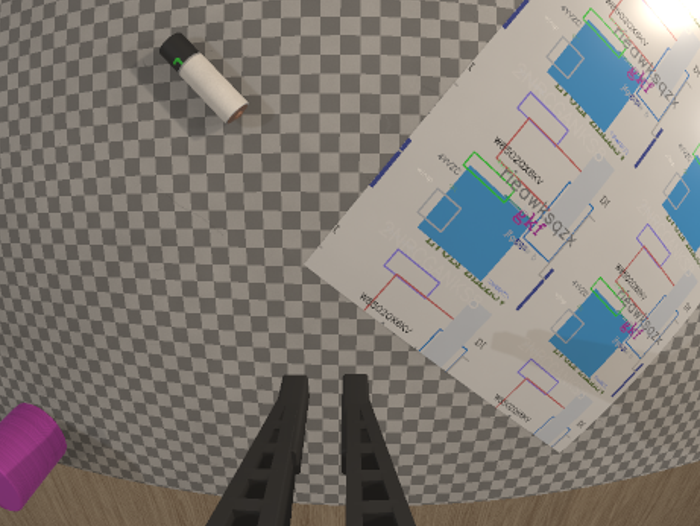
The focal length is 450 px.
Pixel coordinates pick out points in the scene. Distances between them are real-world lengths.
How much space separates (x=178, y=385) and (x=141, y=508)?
135.1 cm

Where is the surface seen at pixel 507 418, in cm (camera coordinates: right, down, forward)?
(9.6, 9.5, 24.8)

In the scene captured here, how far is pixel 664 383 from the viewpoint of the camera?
24.3 centimetres

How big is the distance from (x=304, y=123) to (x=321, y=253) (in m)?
0.063

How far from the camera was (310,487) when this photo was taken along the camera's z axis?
26.7 cm

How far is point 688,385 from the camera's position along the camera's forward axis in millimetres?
244

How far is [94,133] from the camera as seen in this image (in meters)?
0.201

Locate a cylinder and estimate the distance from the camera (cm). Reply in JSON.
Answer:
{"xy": [17, 456], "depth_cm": 21.4}

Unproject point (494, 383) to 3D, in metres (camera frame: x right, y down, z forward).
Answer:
(0.082, 0.069, 0.240)

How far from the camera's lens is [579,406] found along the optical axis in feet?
0.807

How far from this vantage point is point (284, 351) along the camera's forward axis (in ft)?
0.773

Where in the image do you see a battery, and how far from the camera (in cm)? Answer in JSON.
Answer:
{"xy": [204, 78], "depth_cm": 18.0}

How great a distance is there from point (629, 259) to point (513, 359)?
8.7 cm

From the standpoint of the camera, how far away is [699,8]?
171 mm

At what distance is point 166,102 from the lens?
0.197 metres
